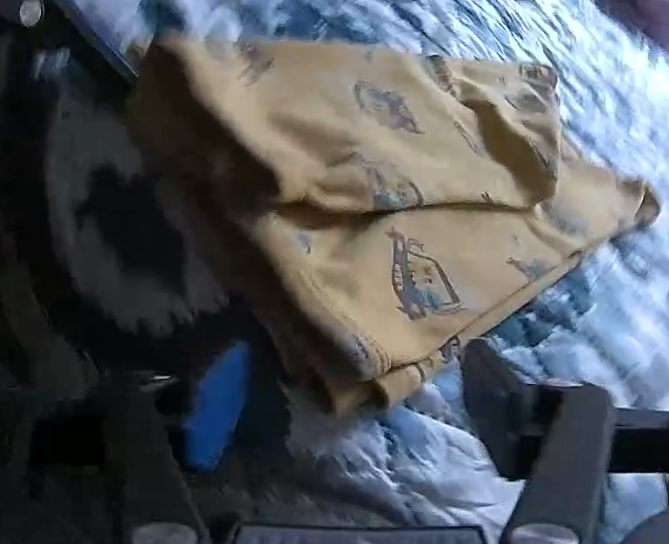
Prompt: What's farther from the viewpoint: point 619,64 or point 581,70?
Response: Point 619,64 is farther.

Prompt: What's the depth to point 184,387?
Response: 9.5 centimetres, roughly.

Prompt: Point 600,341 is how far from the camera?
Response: Estimated at 26.8 centimetres.

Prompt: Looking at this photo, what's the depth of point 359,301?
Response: 19.2 centimetres, roughly.

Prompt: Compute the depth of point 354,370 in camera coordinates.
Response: Estimated at 17.1 centimetres.

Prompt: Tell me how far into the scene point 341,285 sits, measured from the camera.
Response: The camera is 19.2 centimetres from point 341,285.

